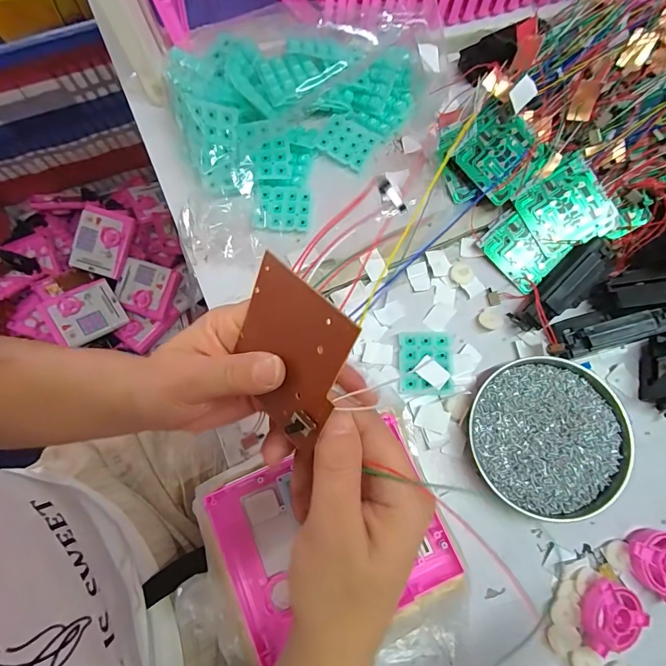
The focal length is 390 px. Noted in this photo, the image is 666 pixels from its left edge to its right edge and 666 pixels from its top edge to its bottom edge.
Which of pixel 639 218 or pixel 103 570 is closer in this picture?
pixel 103 570

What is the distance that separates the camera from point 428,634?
0.968ft

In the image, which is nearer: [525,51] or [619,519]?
[619,519]

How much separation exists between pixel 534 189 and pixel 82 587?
1.563 feet

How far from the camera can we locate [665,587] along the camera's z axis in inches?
11.46

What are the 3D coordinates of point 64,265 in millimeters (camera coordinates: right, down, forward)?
(-729, -177, 1088)

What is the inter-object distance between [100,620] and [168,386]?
154 millimetres

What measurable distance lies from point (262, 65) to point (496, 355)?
37.1cm

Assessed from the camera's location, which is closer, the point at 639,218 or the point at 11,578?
the point at 11,578

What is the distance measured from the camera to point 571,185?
374 mm

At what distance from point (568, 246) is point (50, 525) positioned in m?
0.476

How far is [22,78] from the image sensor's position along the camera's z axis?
91.8 cm

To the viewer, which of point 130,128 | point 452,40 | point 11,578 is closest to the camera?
point 11,578

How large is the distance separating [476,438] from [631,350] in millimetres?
178

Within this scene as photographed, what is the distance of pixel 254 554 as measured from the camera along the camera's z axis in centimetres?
29.4

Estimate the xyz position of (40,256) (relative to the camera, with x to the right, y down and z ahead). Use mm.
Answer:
(-757, -193, 1042)

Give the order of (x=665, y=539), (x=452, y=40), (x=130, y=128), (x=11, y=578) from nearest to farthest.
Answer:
(x=11, y=578) < (x=665, y=539) < (x=452, y=40) < (x=130, y=128)

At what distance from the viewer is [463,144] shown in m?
0.386

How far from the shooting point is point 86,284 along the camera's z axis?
0.999 meters

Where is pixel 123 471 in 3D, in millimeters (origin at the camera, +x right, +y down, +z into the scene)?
(-223, 150, 408)

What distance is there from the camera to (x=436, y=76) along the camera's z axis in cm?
41.1

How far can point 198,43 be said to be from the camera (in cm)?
40.0

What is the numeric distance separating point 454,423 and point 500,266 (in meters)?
0.166
